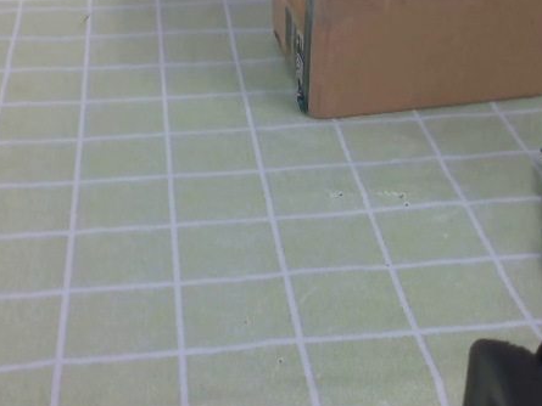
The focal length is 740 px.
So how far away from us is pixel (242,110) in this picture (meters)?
0.444 meters.
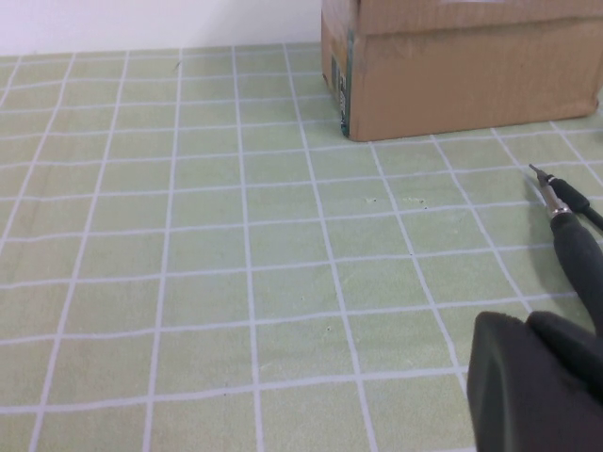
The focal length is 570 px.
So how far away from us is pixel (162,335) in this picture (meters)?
0.297 meters.
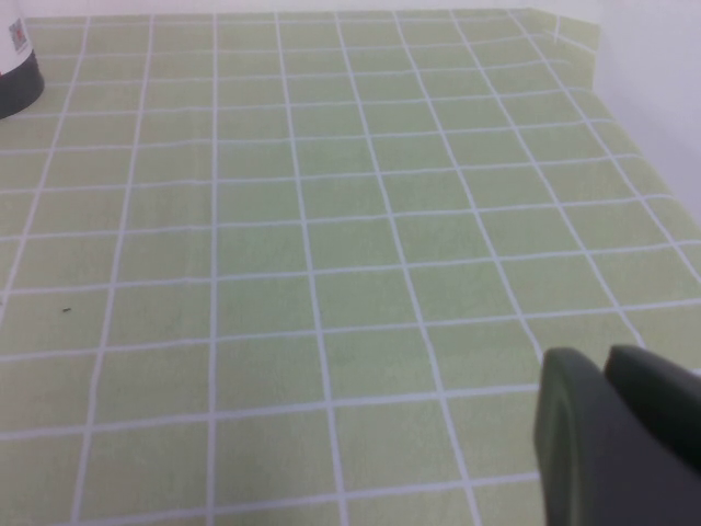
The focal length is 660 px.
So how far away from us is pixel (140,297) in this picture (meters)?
0.328 meters.
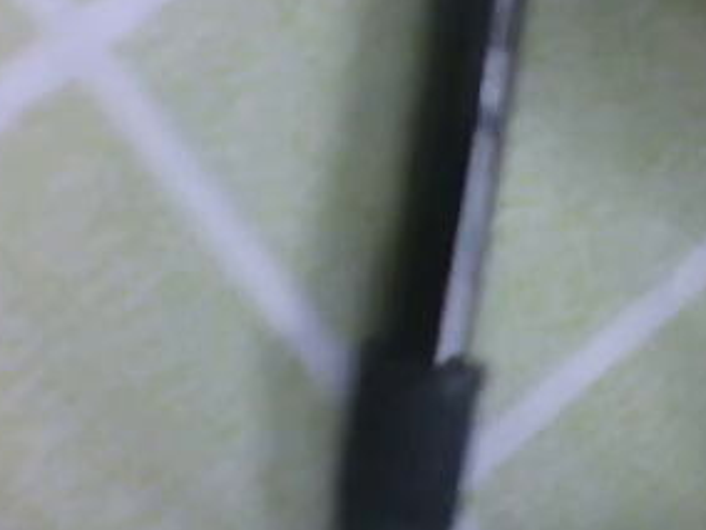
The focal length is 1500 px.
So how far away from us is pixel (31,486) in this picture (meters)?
0.106 meters.
